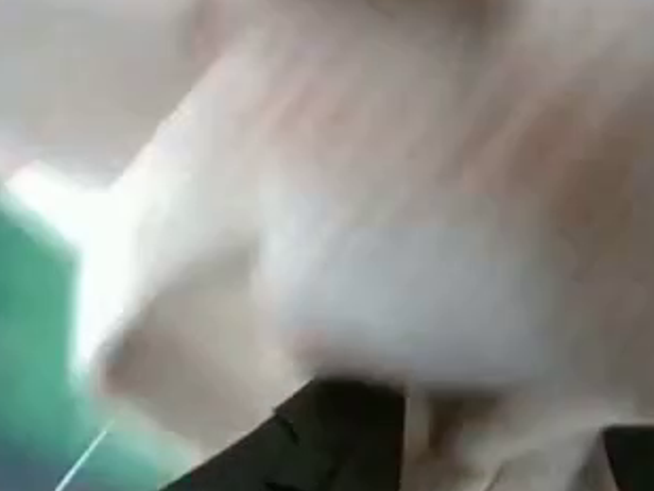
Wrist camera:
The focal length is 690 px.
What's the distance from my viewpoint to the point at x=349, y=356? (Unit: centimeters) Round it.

9

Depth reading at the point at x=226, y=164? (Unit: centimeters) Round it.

10

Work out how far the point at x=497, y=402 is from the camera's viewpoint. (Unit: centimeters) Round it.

9

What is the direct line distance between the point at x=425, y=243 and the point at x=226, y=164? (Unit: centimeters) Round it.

3

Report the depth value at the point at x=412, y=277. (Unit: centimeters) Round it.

9

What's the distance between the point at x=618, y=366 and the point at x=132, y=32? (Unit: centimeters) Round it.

10

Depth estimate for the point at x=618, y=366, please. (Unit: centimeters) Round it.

9

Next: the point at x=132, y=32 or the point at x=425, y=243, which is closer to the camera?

point at x=425, y=243

